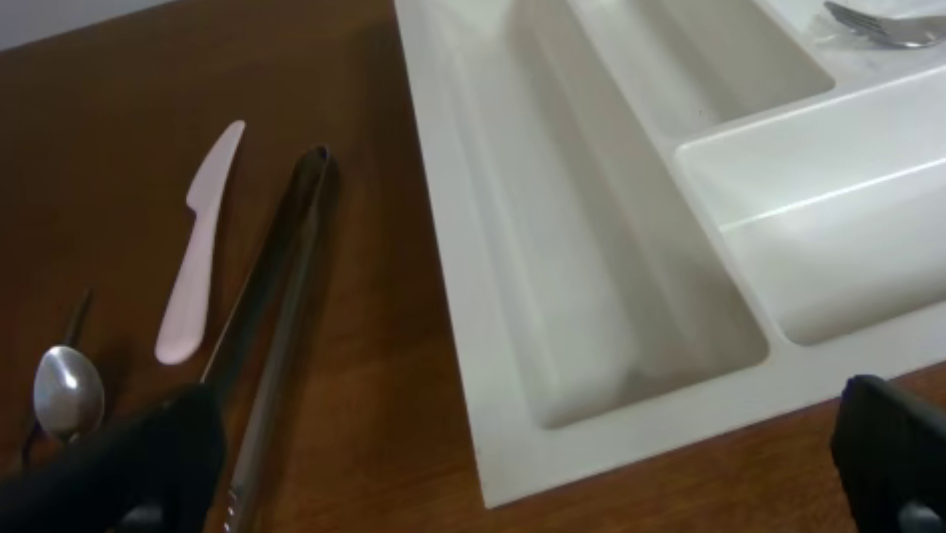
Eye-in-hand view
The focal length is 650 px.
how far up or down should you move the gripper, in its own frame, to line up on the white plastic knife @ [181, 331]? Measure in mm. Down 116 millimeters
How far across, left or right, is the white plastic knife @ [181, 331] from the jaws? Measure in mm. Left 159 millimeters
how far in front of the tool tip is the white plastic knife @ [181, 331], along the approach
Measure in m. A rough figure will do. 0.16 meters
